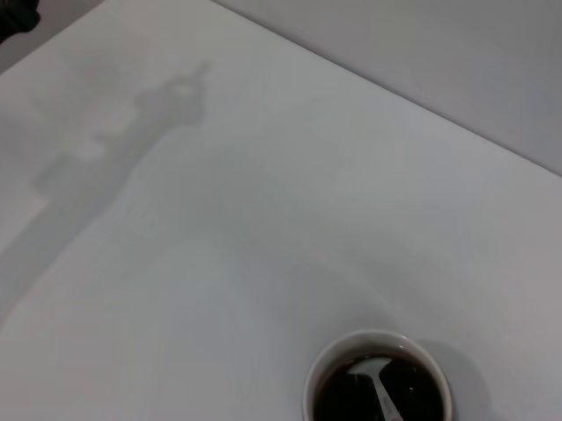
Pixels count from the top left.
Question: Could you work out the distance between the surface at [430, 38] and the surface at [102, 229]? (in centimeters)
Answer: 33 centimeters or so.

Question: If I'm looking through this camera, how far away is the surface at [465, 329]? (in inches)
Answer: That's 15 inches.

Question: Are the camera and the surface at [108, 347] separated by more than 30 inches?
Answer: no

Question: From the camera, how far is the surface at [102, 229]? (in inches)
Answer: 20 inches.

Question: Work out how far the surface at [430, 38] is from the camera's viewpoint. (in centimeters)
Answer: Maybe 41 centimeters.

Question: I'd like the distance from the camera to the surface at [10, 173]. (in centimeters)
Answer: The surface at [10, 173] sits about 57 centimeters away.

